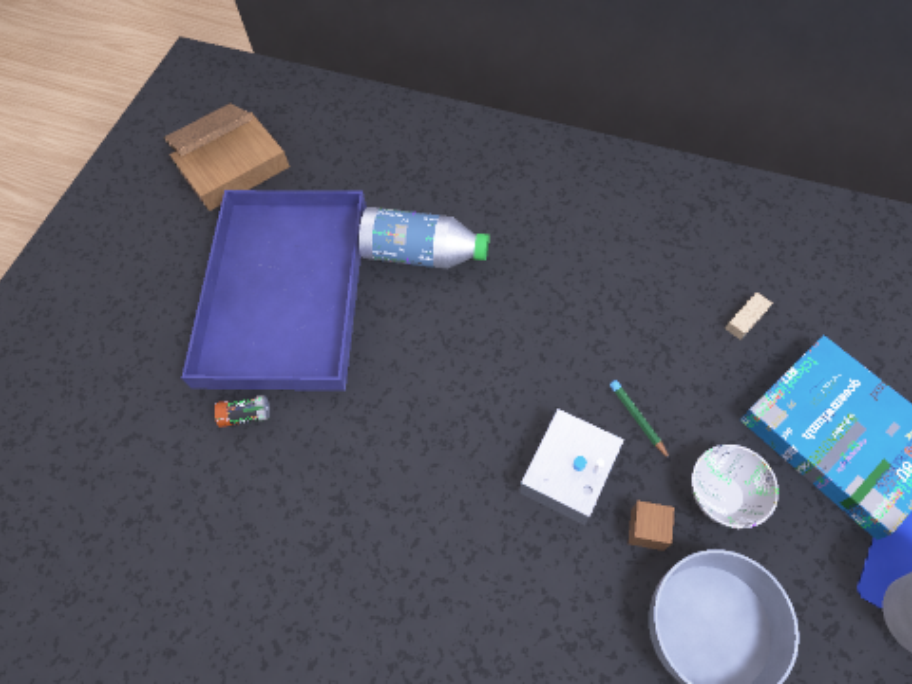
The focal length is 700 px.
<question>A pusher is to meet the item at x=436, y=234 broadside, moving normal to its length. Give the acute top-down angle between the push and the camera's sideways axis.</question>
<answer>75°</answer>
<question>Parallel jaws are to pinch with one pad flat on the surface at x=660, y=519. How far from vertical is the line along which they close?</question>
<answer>0°</answer>
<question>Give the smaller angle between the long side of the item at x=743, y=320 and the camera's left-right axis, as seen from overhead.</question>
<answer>45°</answer>
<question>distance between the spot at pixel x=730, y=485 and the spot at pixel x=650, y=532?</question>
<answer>11cm</answer>
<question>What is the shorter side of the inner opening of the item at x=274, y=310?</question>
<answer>16cm</answer>
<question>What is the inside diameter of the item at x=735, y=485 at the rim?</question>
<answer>8cm</answer>
